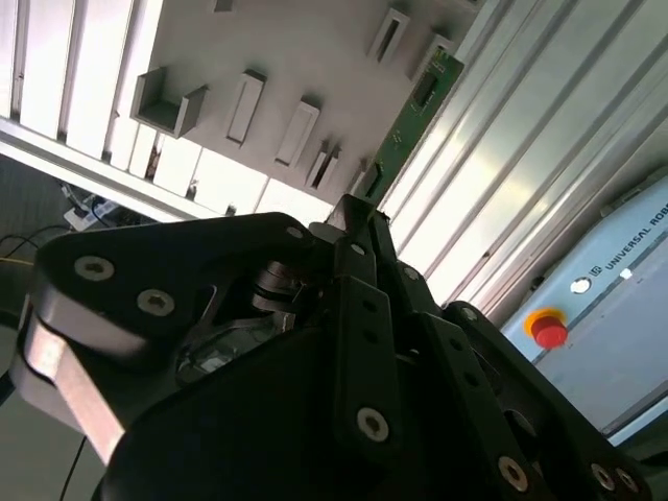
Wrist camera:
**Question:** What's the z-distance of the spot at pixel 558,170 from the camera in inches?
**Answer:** About 13.9 inches.

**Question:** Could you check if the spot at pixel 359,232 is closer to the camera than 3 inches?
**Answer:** Nope.

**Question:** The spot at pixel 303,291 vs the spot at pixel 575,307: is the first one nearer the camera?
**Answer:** Yep.

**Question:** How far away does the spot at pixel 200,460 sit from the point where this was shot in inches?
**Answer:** About 2.1 inches.

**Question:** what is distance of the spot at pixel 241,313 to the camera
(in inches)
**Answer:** About 4.2 inches.

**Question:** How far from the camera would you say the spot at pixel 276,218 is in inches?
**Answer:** About 4.5 inches.

